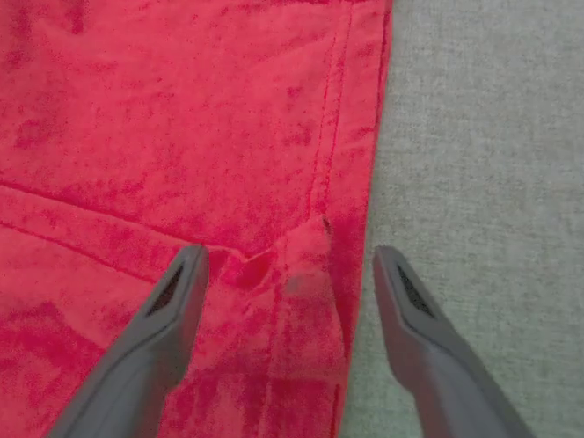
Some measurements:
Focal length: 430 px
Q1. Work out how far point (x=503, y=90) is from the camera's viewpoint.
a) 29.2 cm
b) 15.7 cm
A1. b

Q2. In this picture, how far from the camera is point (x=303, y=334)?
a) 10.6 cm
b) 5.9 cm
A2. a

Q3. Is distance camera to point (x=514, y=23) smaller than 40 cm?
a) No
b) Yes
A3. b

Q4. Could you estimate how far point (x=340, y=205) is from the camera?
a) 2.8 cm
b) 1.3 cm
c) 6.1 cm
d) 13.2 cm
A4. d

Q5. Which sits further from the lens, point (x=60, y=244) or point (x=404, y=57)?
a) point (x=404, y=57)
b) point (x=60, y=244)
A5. a

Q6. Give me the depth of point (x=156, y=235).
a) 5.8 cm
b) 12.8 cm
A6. b

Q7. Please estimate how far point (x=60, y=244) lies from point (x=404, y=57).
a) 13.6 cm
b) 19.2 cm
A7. a

